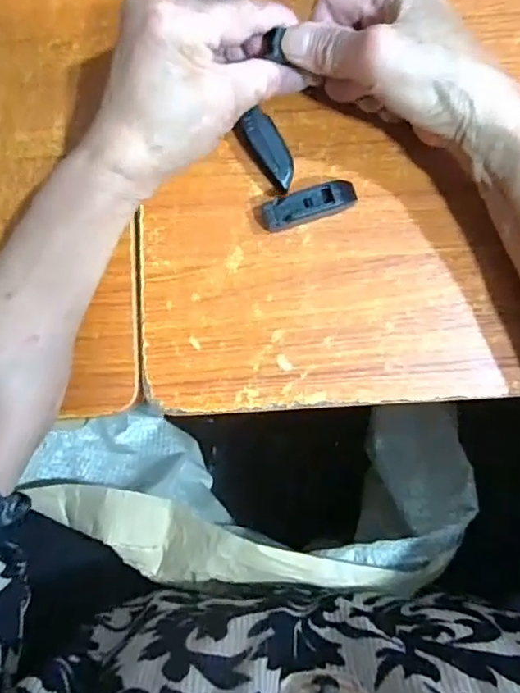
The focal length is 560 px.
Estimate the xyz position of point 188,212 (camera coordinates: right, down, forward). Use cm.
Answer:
(-4.3, -8.1, 32.9)

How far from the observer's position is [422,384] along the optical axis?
1.069 feet

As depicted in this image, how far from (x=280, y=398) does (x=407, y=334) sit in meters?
0.083

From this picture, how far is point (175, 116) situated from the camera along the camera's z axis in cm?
27.0

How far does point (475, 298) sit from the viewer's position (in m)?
0.325

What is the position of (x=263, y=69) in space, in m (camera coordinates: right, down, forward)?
(0.002, -0.150, 0.289)

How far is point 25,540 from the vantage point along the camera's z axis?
38.3 centimetres

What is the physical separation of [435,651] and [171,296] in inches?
8.65

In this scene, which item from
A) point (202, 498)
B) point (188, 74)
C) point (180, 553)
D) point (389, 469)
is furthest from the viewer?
point (202, 498)

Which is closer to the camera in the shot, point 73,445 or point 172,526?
point 172,526

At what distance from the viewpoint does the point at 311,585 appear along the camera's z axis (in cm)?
33.7

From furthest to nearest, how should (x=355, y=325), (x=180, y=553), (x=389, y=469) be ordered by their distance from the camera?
1. (x=389, y=469)
2. (x=180, y=553)
3. (x=355, y=325)

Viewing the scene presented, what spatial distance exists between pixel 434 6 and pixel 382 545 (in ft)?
1.004

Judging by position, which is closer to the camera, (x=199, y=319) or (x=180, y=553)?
(x=199, y=319)

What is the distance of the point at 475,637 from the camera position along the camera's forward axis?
26.5 cm

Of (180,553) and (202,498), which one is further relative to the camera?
(202,498)

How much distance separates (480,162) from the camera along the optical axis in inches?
10.92

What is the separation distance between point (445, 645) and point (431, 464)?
161mm

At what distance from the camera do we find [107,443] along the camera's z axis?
18.54 inches

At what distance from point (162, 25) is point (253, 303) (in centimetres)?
15.2

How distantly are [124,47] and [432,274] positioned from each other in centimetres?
20.8

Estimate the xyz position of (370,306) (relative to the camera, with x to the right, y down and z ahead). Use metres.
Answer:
(0.065, -0.025, 0.326)

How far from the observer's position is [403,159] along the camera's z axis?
1.073 feet
